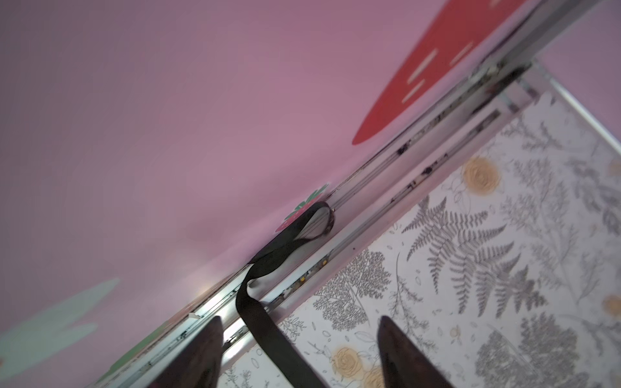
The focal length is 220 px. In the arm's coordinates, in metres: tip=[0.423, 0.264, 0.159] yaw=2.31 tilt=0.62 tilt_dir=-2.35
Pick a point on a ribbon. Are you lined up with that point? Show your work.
Ribbon: at (262, 322)
Going straight down, the gripper lands at: (304, 272)
Error right in the image: about -0.045 m
Error up in the image: about -0.047 m
Image right, in the arm's axes = (cos(yaw), sin(yaw)) = (cos(2.31), sin(2.31)) = (-0.674, 0.739)
Image up, in the arm's axes = (-sin(yaw), cos(yaw)) = (-0.739, -0.674)
Move = error right * image right + error up * image up = -0.045 * (-0.674, 0.739) + (-0.047) * (-0.739, -0.674) = (0.065, -0.002) m
Goal = tip + move = (0.423, 0.264) + (0.065, -0.002) = (0.488, 0.262) m
Length of the move = sqrt(0.065^2 + (-0.002)^2) = 0.065 m
Lined up (within 0.02 m)? 0.065 >= 0.02, so no
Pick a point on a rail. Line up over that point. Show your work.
Rail: at (375, 181)
Going straight down, the gripper lands at: (304, 272)
Error right in the image: about 0.094 m
Error up in the image: about 0.104 m
Image right, in the arm's axes = (cos(yaw), sin(yaw)) = (cos(2.31), sin(2.31)) = (-0.674, 0.739)
Image up, in the arm's axes = (-sin(yaw), cos(yaw)) = (-0.739, -0.674)
Move = error right * image right + error up * image up = 0.094 * (-0.674, 0.739) + 0.104 * (-0.739, -0.674) = (-0.140, -0.001) m
Goal = tip + move = (0.423, 0.264) + (-0.140, -0.001) = (0.283, 0.263) m
Length of the move = sqrt((-0.140)^2 + (-0.001)^2) = 0.140 m
Lined up to begin with (within 0.02 m)? 0.140 >= 0.02, so no
